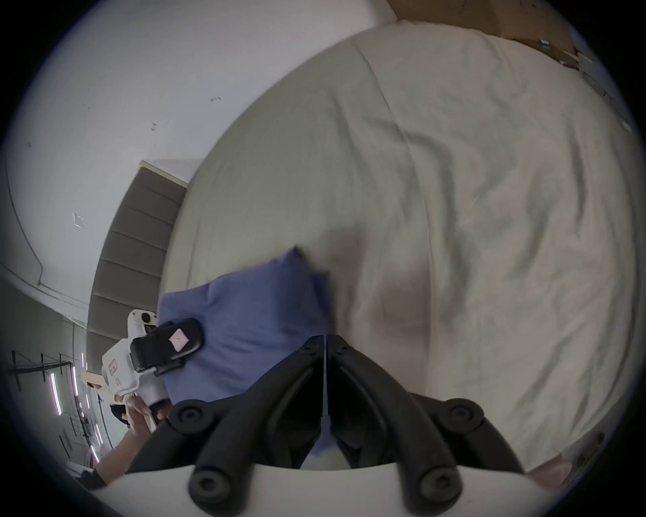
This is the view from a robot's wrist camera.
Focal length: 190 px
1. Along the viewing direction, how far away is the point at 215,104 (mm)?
367 millimeters.
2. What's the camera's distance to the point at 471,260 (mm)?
103 millimeters.
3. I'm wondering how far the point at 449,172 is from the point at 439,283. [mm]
85 millimeters.
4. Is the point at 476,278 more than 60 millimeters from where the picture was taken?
Yes.
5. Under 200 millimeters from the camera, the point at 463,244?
Yes.
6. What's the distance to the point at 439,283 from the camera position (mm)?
113 millimeters.
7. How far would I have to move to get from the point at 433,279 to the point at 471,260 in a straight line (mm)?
31 millimeters.
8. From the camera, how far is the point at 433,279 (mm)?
116 millimeters.
